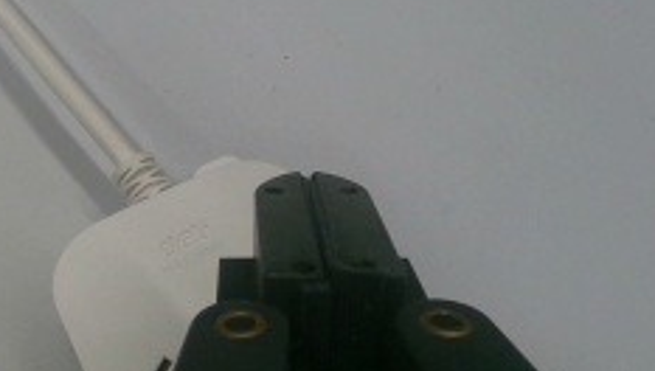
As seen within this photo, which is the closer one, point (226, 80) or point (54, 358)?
point (54, 358)

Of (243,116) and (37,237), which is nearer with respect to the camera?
(37,237)

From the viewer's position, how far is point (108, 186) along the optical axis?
170 millimetres

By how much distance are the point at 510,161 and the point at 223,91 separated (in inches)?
3.78

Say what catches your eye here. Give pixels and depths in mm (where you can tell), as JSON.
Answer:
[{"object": "cable", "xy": [18, 29]}, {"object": "power strip", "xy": [130, 271], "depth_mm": 132}]

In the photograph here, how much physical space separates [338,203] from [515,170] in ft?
0.424

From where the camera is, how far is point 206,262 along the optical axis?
0.448ft

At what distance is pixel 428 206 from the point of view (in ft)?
0.638

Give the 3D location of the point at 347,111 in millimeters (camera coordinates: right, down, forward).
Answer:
(6, -24, 202)

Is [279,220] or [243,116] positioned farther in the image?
[243,116]

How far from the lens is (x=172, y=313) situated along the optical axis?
0.427 feet

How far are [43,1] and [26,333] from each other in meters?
0.109

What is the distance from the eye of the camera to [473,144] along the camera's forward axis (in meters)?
0.208

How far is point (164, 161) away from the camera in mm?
178

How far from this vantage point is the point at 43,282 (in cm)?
15.5

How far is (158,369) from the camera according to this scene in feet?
0.408

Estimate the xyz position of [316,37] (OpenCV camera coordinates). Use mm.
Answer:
(-4, -51, 211)

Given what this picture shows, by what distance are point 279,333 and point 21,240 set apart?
11.8 cm
